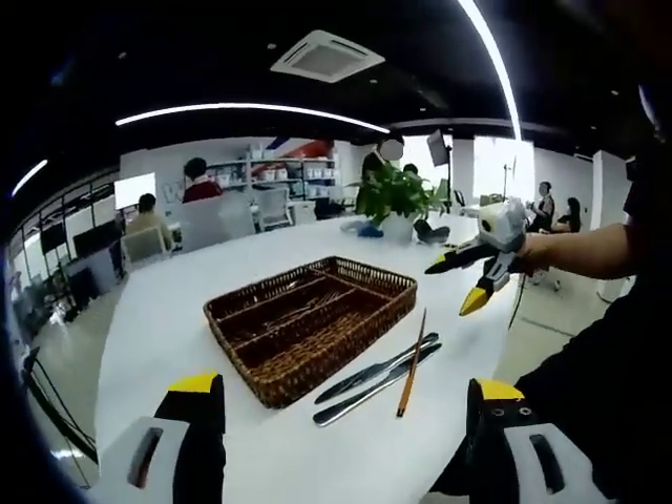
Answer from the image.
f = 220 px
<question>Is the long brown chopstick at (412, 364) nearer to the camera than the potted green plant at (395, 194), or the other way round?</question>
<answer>The long brown chopstick is the nearer one.</answer>
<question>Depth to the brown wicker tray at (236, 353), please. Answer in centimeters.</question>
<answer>I'd say 26 centimeters.</answer>
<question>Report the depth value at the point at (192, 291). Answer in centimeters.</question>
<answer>Close to 51 centimeters.</answer>
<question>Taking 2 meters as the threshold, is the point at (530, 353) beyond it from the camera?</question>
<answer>No</answer>
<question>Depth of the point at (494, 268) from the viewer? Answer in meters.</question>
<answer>About 0.29 meters.</answer>
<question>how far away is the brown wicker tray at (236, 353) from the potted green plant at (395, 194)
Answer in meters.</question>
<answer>~0.74 meters</answer>
